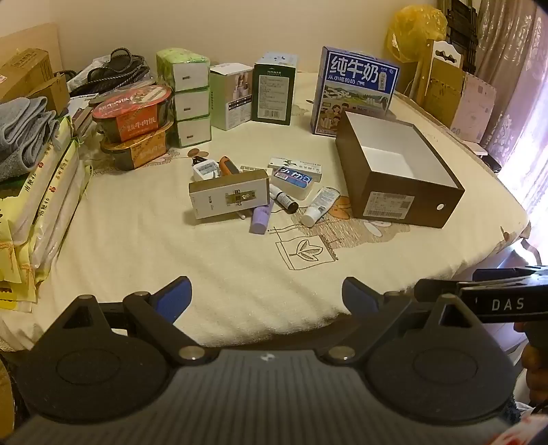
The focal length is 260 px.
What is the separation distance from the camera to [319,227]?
0.493 metres

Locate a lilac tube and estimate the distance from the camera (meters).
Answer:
(261,219), 0.461 meters

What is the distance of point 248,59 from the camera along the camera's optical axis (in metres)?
1.235

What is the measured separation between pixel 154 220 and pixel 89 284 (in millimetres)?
182

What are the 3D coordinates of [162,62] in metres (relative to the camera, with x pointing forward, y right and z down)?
(0.579, -0.292, -0.433)

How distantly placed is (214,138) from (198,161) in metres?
0.151

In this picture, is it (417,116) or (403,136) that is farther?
(417,116)

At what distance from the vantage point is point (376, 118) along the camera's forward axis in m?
0.677

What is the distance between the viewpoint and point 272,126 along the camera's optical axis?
2.597 feet

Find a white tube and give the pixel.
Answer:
[320, 206]

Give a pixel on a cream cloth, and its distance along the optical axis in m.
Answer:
(206, 291), 0.378 m

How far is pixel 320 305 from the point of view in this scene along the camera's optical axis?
0.376 m

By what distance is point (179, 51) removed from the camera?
59.4 cm

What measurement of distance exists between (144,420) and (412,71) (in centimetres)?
191.2

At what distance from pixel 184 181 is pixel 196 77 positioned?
26.4 centimetres

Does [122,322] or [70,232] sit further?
[70,232]

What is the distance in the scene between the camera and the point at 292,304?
1.229ft

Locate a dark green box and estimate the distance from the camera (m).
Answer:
(273, 92), 0.737 m

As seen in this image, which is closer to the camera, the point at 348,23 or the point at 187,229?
the point at 187,229

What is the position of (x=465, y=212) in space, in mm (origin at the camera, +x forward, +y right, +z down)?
(570, 567, -14)

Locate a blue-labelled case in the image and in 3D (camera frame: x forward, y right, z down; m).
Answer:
[293, 180], at (0.541, 0.056, -0.077)

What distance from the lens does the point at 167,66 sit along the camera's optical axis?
53.9 centimetres

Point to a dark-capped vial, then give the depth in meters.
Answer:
(283,202), 0.511 meters
